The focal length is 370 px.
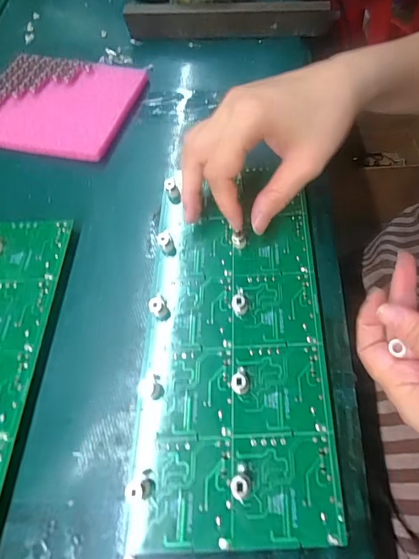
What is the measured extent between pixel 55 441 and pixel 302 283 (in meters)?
0.166

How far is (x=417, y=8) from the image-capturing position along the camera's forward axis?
0.976 meters

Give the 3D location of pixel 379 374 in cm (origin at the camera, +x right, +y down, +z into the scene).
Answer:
(10.0, 5.3, 21.8)

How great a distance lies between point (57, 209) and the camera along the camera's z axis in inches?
11.91

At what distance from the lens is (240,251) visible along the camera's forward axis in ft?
0.845

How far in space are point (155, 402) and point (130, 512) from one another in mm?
49

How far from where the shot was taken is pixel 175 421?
224 millimetres

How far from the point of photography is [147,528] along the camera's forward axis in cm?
20.9

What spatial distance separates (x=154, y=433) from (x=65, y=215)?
0.565 ft

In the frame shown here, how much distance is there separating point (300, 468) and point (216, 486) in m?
0.043

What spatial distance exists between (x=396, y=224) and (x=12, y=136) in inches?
15.11

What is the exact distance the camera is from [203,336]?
0.786ft

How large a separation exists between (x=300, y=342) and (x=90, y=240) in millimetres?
169

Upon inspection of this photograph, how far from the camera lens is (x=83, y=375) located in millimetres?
248

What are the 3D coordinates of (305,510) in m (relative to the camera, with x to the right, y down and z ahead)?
(0.048, 0.108, 0.199)

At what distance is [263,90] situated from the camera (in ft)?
0.680

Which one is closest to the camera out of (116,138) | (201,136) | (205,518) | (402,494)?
(205,518)

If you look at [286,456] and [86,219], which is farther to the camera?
[86,219]

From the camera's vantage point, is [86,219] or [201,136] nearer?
[201,136]

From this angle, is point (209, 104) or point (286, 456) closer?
point (286, 456)

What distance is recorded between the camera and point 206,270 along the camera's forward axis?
0.256m

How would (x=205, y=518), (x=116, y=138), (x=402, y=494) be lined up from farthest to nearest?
(x=116, y=138) → (x=402, y=494) → (x=205, y=518)

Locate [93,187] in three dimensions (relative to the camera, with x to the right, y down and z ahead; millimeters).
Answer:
(-92, -78, 307)
